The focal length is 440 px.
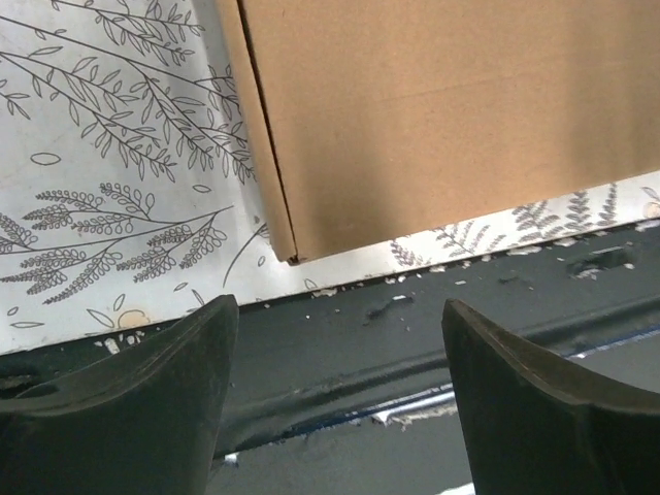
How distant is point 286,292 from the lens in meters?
0.171

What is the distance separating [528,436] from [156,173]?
132 mm

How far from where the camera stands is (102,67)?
139mm

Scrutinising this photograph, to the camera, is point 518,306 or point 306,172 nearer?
point 306,172

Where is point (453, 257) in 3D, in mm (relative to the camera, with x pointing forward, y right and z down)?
(186, 52, 4)

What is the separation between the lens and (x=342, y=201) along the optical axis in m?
0.133

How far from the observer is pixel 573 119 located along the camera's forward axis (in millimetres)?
145

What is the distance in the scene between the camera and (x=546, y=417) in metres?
0.073

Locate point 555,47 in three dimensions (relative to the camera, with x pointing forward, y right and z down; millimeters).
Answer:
(137, 72, -63)

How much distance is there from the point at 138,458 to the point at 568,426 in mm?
73

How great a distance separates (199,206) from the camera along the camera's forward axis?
156 millimetres

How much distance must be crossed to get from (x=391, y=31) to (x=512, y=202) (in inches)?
2.67

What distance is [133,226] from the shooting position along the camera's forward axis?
15.2cm

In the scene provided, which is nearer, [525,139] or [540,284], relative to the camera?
[525,139]

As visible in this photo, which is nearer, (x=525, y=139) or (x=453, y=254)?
(x=525, y=139)

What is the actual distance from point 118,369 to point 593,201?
0.656 feet

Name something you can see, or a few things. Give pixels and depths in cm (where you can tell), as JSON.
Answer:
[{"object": "black rail", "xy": [487, 309]}, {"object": "paper box", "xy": [518, 103], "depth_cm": 13.9}]

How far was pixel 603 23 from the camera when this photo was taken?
139mm
